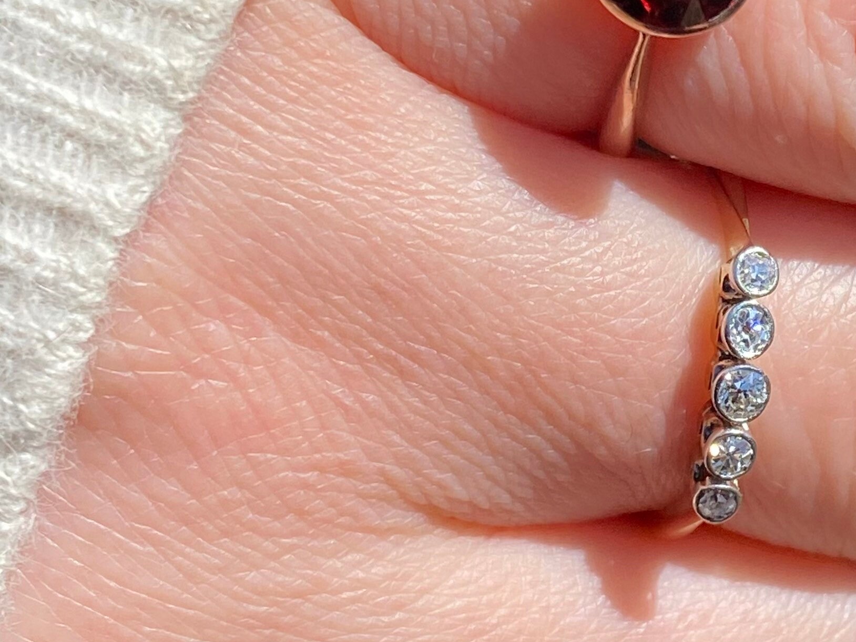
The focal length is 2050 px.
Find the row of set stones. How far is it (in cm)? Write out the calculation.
Pixel: (735, 383)
Edge pixels: (713, 522), (754, 244)
Apparent span = sqrt((754 - 713)^2 + (522 - 244)^2) = 281 px
True span ≈ 1.6 cm
Distance = focal length * true span / apparent span = 2050 * 1.6 / 281 = 11.7 cm
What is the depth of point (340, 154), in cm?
11.1
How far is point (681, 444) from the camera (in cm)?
11.6
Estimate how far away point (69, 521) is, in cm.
11.0
